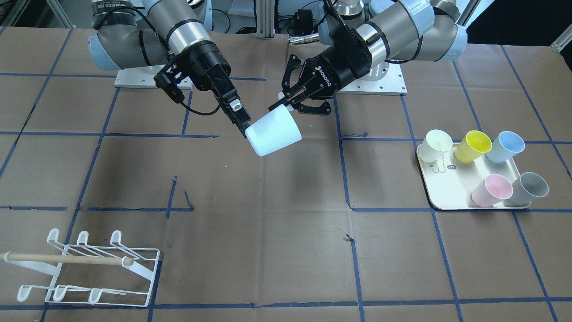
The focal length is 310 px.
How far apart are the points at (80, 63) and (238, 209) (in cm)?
79.0
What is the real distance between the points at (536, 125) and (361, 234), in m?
0.745
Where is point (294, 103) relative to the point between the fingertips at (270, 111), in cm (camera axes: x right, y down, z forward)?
4.3, -1.1, -1.1
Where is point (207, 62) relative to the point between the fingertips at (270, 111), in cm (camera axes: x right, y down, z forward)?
-11.0, -8.1, -2.5
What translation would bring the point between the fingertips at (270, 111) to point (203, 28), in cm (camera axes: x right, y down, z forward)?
-12.5, -15.2, 0.3
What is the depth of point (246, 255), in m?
0.794
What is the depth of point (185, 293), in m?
0.740
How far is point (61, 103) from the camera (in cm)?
99.8
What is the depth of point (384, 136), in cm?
99.2
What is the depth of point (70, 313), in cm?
70.8
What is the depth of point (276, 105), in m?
0.565
